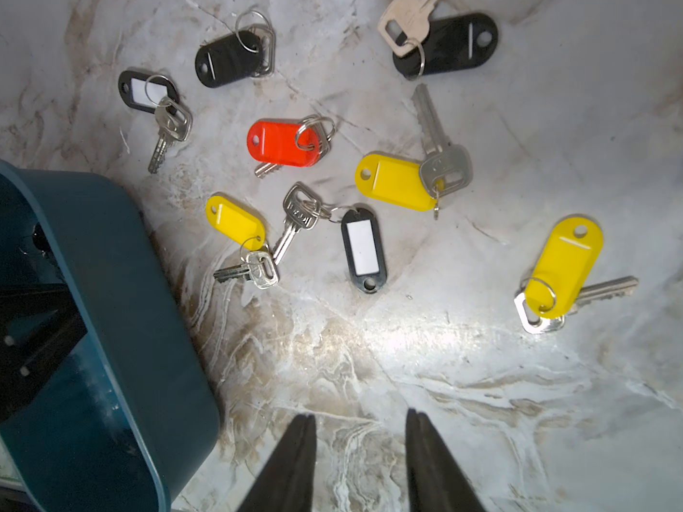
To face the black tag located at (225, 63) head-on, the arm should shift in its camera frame up.
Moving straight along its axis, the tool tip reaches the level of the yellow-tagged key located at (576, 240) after 8 cm.
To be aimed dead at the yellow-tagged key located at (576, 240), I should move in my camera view up.
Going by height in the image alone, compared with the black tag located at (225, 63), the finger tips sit lower.
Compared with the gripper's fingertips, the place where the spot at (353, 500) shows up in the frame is lower.
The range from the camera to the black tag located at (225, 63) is 19 cm.
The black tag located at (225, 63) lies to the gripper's left.
